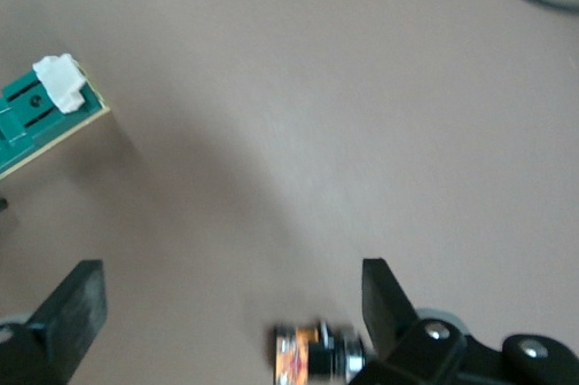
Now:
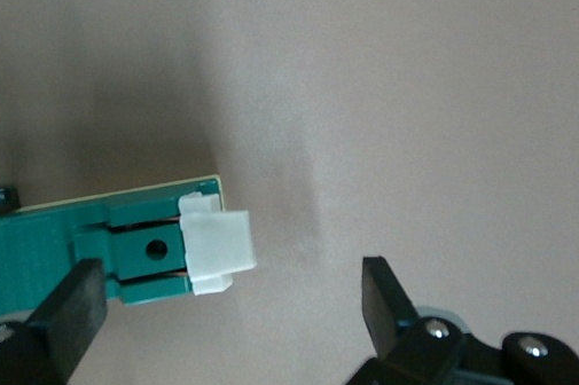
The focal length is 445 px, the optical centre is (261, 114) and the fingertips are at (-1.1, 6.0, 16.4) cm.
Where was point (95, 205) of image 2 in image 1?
[1, 98]
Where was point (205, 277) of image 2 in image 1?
[62, 99]
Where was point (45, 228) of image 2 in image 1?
out of view
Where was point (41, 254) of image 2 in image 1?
out of view
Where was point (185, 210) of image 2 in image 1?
[38, 69]
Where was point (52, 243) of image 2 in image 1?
out of view
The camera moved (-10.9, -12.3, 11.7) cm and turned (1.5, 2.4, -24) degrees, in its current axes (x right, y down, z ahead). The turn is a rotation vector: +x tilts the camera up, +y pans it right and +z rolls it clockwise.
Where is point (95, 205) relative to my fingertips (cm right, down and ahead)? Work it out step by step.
In image 1: (1, 98)
Lens distortion: small
Without the rotation = (1, 98) rotated by (-1.5, -2.4, 24) degrees = (4, -1)
Disparity in y = -1 - 205 = -206 px
Pixels from centre = -1 - 114 = -115 px
Depth = (focal length * move down - pixels from centre * move ahead) / disparity = (445 * (-12.3) - (-115) * 11.7) / (-206) = (-5473.5 - (-1345.5)) / (-206) = -4128 / (-206) = 20.0 cm
Right of the camera = (x - centre x) * depth / focal length = (95 - 261) * 20.0 / 445 = -7.5 cm
Down from the camera = (y - centre y) * depth / focal length = (205 - 114) * 20.0 / 445 = 4.1 cm
From the fingertips = (right, down, depth) - fingertips = (-7.5, 4.1, 20.0) - (-1.1, 6.0, 16.4) = (-6.4, -1.9, 3.6) cm
Between the fingers? no
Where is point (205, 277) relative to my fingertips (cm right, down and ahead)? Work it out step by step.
In image 1: (62, 99)
Lens distortion: small
Without the rotation = (62, 99) rotated by (-1.5, -2.4, 24) degrees = (62, 25)
Disparity in y = 25 - 277 = -252 px
Pixels from centre = 25 - 114 = -89 px
Depth = (focal length * move down - pixels from centre * move ahead) / disparity = (445 * (-12.3) - (-89) * 11.7) / (-252) = (-5473.5 - (-1041.3)) / (-252) = -4432.2 / (-252) = 17.6 cm
Right of the camera = (x - centre x) * depth / focal length = (205 - 261) * 17.6 / 445 = -2.2 cm
Down from the camera = (y - centre y) * depth / focal length = (277 - 114) * 17.6 / 445 = 6.4 cm
From the fingertips = (right, down, depth) - fingertips = (-2.2, 6.4, 17.6) - (-1.1, 6.0, 16.4) = (-1.1, 0.4, 1.2) cm
Between the fingers? maybe
